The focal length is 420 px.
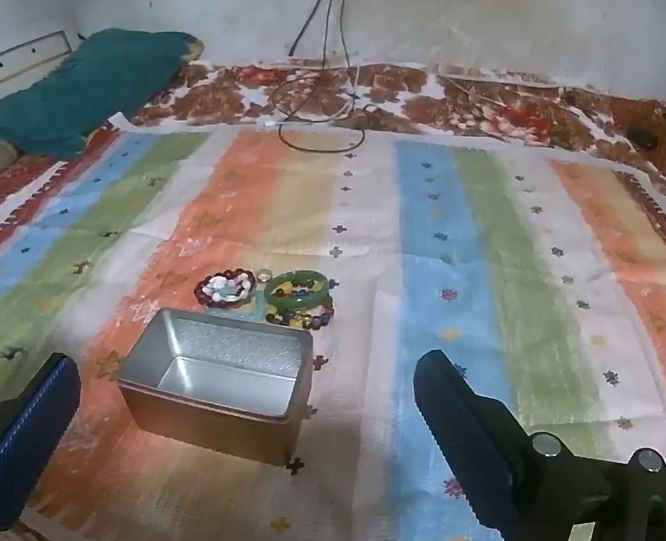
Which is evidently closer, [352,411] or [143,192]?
[352,411]

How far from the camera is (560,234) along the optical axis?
59.9 cm

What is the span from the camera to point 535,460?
72 mm

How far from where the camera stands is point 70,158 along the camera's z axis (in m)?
0.757

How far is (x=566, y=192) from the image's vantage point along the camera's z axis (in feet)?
2.308

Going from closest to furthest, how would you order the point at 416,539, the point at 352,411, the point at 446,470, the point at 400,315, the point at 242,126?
the point at 416,539
the point at 446,470
the point at 352,411
the point at 400,315
the point at 242,126

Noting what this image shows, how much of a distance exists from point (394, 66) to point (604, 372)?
94.6 centimetres

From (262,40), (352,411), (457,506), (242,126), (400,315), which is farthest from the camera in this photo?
(262,40)

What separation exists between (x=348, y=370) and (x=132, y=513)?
0.764ft

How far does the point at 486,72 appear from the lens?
104.0cm

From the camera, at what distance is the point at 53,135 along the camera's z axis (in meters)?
0.779

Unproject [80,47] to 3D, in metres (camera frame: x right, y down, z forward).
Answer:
(-0.753, -0.690, 0.998)

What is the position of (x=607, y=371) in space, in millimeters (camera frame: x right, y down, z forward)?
(311, 114, 391)

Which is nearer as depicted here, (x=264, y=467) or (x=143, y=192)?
(x=264, y=467)

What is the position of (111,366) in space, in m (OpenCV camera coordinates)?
(-0.213, 0.097, 0.366)

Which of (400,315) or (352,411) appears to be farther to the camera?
(400,315)

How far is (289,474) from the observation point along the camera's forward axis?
308 mm

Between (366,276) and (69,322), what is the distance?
352mm

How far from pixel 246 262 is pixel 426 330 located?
0.773 feet

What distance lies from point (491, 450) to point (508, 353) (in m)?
0.377

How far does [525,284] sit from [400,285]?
0.169 m

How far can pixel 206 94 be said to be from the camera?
1.005m

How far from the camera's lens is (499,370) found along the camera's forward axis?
40.1 cm
